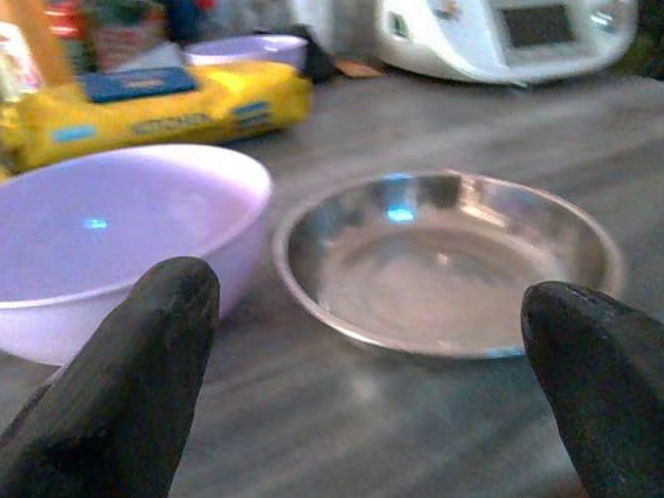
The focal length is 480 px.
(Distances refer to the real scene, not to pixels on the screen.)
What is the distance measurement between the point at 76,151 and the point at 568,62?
20.06 inches

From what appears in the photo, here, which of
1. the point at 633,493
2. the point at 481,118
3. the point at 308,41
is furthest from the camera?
the point at 308,41

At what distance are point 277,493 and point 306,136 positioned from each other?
34.6 centimetres

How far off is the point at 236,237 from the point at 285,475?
0.277ft

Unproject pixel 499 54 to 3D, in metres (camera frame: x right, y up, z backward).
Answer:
(0.184, 0.213, -0.518)

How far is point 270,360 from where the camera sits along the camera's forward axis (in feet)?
0.671

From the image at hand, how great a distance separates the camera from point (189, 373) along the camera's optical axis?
0.274ft

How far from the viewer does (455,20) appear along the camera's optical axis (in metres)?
0.515

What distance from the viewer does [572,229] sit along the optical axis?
9.46 inches

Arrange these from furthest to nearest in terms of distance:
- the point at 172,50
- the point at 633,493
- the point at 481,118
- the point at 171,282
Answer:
1. the point at 172,50
2. the point at 481,118
3. the point at 171,282
4. the point at 633,493

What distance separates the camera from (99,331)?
0.070 meters

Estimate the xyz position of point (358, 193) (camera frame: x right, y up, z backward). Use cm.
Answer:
(1.5, 3.1, -26.9)

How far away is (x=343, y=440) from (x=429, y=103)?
1.396 ft

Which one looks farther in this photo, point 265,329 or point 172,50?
point 172,50

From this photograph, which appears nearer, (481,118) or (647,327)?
(647,327)

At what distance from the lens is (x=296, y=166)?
38.4 centimetres

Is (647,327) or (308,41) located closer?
(647,327)

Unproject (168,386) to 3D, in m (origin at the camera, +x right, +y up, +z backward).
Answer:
(-0.025, -0.021, -0.074)

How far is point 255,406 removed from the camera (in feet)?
0.607

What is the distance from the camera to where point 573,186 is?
329mm

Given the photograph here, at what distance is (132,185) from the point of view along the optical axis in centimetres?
25.1

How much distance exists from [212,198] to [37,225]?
8.1cm

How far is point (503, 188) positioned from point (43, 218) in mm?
240
